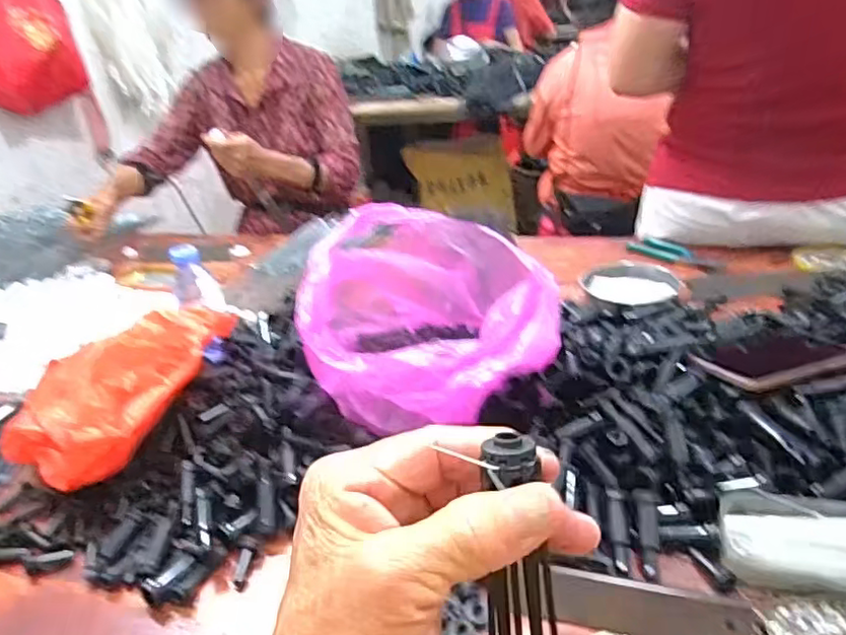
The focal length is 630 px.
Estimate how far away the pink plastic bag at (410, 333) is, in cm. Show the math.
Opposite edges: (294, 319), (560, 319)
Real size: about 27.8 cm
Size in the image = 560 - 294 = 266 px
Depth = focal length * real size / size in the image = 630 * 27.8 / 266 = 65.8 cm
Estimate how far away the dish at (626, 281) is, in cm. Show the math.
Opposite edges: (580, 284), (683, 284)
Real size: about 14.2 cm
Size in the image = 683 - 580 = 103 px
Depth = focal length * real size / size in the image = 630 * 14.2 / 103 = 86.9 cm
